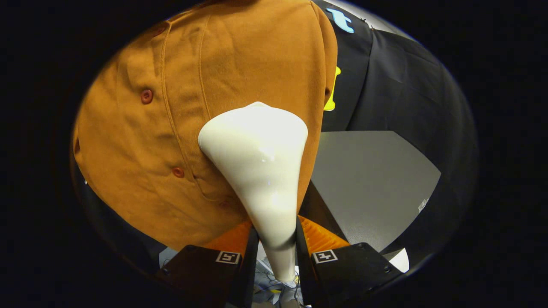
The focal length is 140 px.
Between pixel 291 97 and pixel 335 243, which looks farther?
pixel 291 97

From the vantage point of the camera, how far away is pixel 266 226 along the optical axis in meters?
0.10

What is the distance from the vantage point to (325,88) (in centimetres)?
13.2

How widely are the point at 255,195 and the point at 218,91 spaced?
0.10 m

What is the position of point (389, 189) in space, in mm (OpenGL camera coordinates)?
(213, -65, -197)

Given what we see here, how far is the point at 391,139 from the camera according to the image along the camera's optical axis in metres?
0.39

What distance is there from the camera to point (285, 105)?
0.13 meters

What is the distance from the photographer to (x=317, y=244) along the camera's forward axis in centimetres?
8.1

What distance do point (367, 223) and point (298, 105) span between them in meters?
0.19

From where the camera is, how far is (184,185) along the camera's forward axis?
0.14 m

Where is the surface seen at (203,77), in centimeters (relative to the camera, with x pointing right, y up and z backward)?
(-6.3, 8.1, -8.7)

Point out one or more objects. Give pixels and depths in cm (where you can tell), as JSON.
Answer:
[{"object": "orange buttoned garment", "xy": [180, 128], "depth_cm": 10.4}, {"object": "white steamer", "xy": [257, 158]}]

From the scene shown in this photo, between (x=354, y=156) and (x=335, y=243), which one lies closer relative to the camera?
(x=335, y=243)

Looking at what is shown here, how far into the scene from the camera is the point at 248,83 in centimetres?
10.5

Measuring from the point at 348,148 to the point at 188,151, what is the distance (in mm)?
307

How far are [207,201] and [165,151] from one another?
86mm

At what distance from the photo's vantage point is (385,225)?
0.441 ft
